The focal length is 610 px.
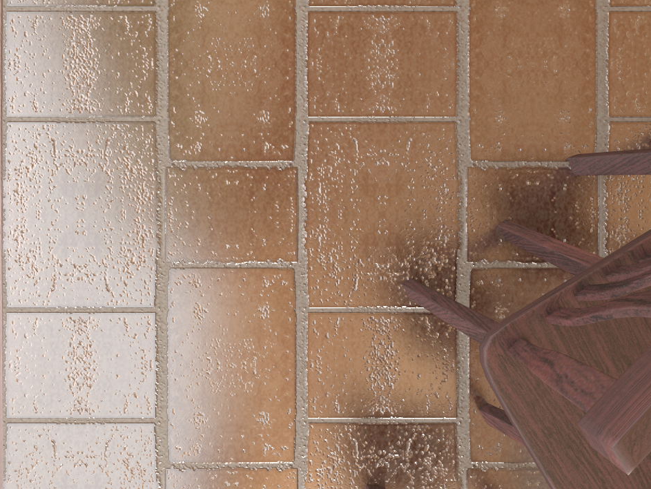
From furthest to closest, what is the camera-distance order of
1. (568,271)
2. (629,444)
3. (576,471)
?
(568,271) → (576,471) → (629,444)

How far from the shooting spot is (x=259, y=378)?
1.67 meters

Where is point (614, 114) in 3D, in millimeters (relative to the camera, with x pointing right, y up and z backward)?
(785, 352, -1661)

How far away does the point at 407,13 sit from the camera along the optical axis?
5.45 ft

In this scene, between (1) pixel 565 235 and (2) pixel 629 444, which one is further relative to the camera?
(1) pixel 565 235

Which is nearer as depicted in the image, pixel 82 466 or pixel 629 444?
pixel 629 444

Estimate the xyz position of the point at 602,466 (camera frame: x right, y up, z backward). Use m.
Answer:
(0.37, -0.29, -0.81)

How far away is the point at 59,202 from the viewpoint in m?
1.67

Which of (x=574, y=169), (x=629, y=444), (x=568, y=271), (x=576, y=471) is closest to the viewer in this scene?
(x=629, y=444)

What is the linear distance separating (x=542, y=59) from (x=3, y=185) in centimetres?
151

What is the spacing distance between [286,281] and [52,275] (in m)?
0.64

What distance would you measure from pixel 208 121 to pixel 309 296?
1.80ft

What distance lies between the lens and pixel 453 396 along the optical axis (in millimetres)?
1668

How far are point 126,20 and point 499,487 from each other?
1.63 metres

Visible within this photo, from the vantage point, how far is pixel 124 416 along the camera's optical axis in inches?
65.7

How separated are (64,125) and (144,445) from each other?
896mm

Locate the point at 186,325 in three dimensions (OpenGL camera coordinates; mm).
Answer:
(-378, -221, -1669)

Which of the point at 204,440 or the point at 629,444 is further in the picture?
the point at 204,440

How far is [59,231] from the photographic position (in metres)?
1.67

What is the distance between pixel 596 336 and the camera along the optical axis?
2.66 ft

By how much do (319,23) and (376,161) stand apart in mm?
406

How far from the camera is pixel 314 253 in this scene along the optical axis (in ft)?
5.46

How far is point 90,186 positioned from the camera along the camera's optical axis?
1666 millimetres
